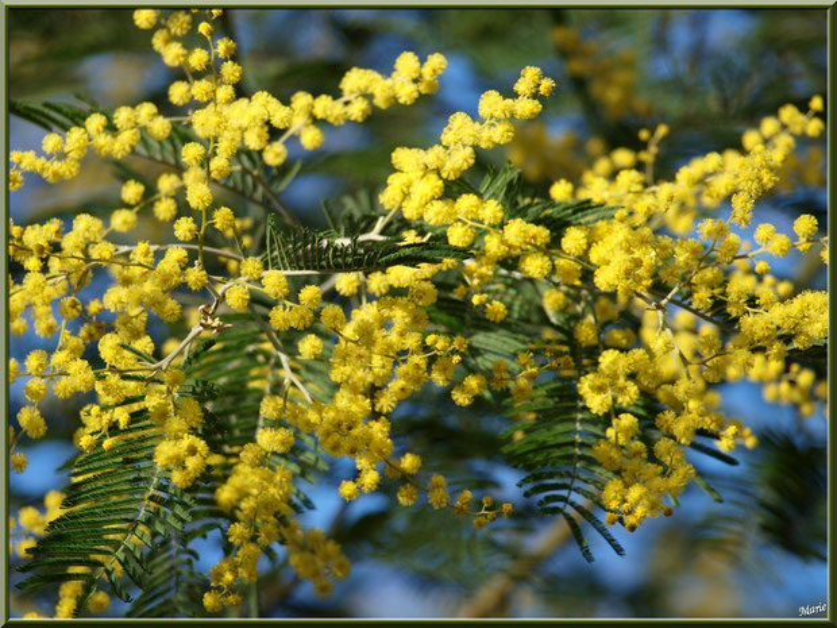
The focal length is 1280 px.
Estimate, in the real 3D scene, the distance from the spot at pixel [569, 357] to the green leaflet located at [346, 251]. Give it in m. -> 0.065
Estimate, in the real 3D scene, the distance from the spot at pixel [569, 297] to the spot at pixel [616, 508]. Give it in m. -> 0.072
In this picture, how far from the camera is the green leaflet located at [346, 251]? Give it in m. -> 0.299
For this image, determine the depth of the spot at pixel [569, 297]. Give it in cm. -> 35.4
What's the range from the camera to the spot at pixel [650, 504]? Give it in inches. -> 11.9
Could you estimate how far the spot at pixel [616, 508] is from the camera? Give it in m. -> 0.304
